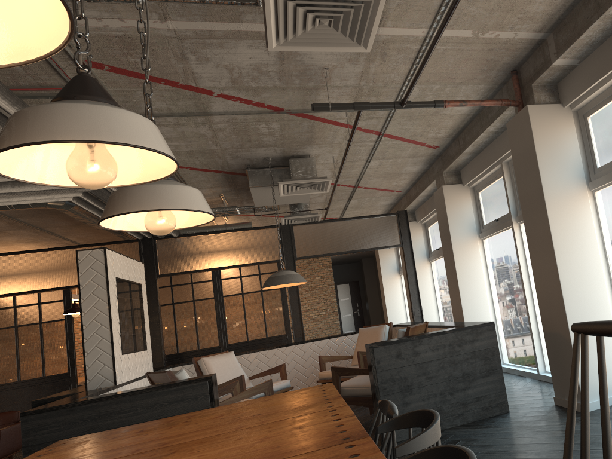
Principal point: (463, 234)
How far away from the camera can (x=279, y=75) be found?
13.2 feet

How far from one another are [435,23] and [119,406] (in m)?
3.58

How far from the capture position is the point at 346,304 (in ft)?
50.3

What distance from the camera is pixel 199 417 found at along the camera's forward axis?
6.98 ft

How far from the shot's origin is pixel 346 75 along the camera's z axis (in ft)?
13.8

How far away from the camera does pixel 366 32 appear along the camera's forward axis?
9.61 ft

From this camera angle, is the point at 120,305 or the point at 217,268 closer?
the point at 120,305

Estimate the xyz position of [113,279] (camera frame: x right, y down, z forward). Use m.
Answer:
(-3.39, 0.43, 4.81)

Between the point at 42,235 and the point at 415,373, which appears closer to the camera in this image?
the point at 415,373

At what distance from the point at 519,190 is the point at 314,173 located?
8.83 feet

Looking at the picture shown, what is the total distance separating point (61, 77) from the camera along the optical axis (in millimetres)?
3533

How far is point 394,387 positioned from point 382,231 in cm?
474

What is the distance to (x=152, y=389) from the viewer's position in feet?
12.0

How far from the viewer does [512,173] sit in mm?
6009

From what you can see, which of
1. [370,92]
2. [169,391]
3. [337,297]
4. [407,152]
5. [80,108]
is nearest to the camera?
[80,108]

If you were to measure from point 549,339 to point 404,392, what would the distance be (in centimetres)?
136

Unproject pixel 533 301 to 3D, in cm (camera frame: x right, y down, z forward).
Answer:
(83, 79, 587)

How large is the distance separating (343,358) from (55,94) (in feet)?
14.2

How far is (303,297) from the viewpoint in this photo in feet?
41.3

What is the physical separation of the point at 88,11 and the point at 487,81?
309 centimetres

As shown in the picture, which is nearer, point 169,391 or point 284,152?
point 169,391

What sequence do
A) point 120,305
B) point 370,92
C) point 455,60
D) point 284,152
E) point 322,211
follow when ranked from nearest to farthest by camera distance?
1. point 455,60
2. point 370,92
3. point 120,305
4. point 284,152
5. point 322,211

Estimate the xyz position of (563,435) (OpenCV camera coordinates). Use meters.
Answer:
(0.72, 1.45, 3.59)
